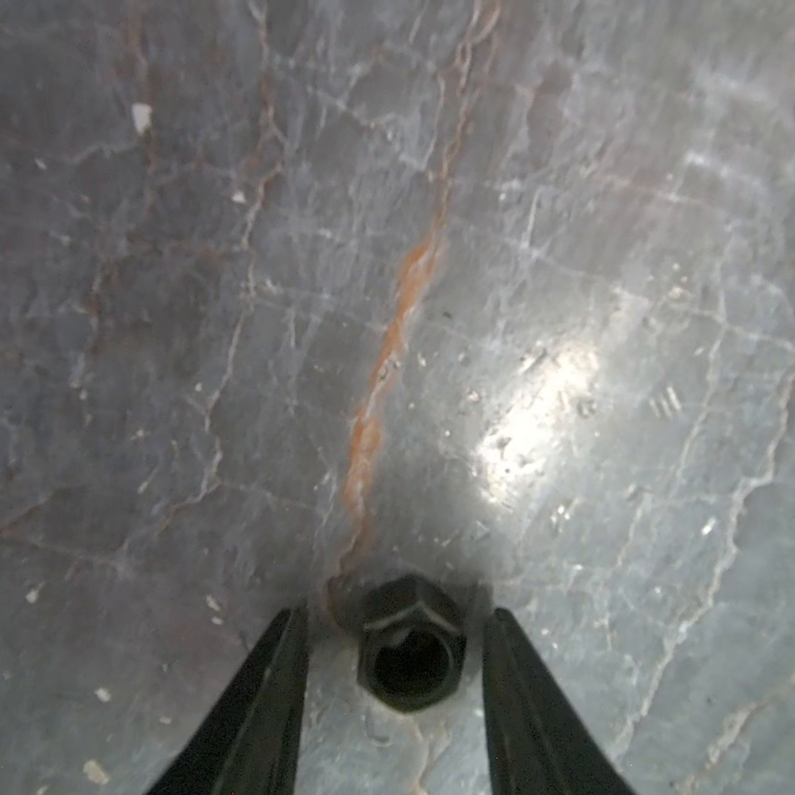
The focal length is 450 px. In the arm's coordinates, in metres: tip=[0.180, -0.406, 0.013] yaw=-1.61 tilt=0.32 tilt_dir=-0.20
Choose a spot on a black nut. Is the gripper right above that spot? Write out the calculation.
Black nut: pixel (411, 658)
Spot straight below the gripper: (387, 641)
Offset right in the image ≈ 0.004 m
Offset up in the image ≈ -0.001 m
Image right, in the arm's axes = (cos(yaw), sin(yaw)) = (cos(-1.61), sin(-1.61)) = (-0.039, -0.999)
Image up, in the arm's axes = (-sin(yaw), cos(yaw)) = (0.999, -0.039)
Move = offset right · image right + offset up · image up = 0.004 · (-0.039, -0.999) + (-0.001) · (0.999, -0.039) = (-0.001, -0.004) m
New position = tip + move = (0.180, -0.406) + (-0.001, -0.004) = (0.179, -0.410) m
Length of the move = √((-0.001)² + (-0.004)²) = 0.004 m
Lined up (within 0.02 m)? 0.004 < 0.02, so yes
